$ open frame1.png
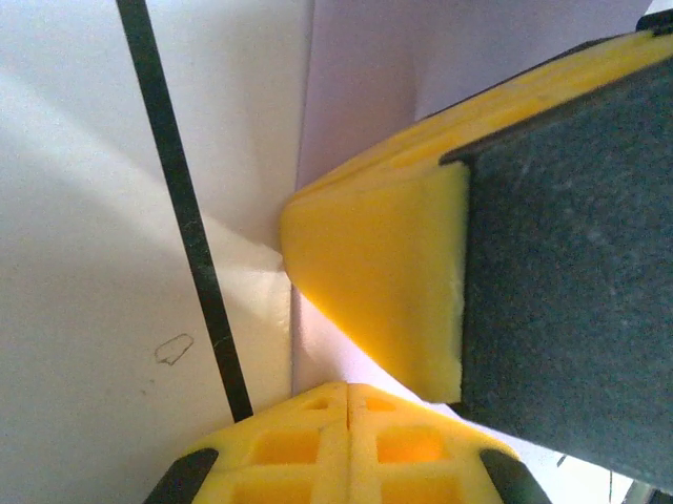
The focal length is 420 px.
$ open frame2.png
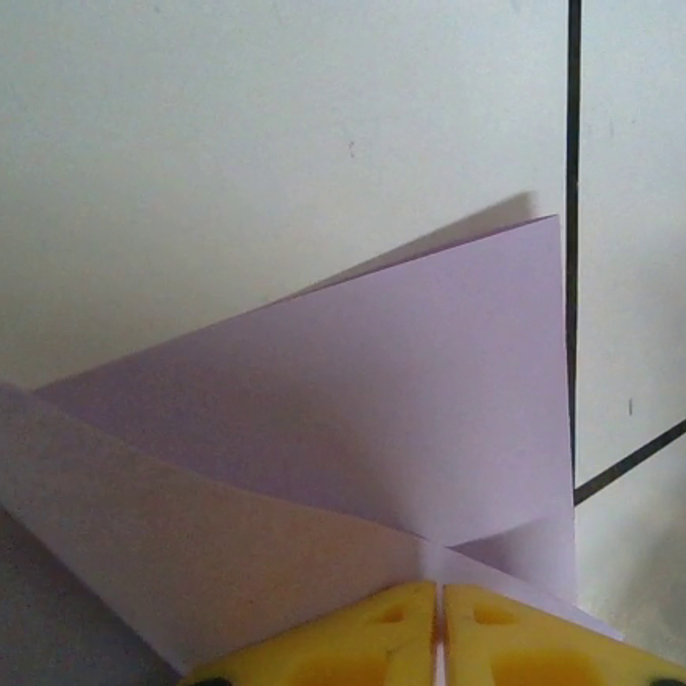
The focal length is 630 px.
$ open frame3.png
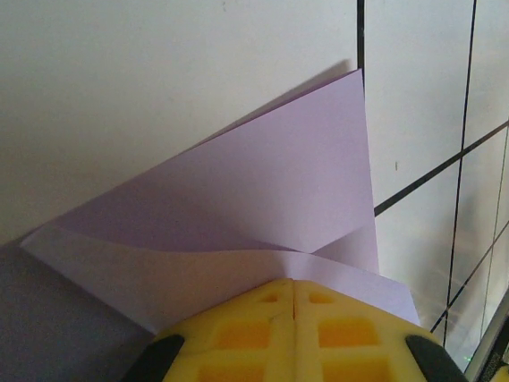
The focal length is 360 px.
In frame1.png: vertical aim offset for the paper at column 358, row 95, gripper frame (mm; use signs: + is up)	64
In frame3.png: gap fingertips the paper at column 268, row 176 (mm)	34
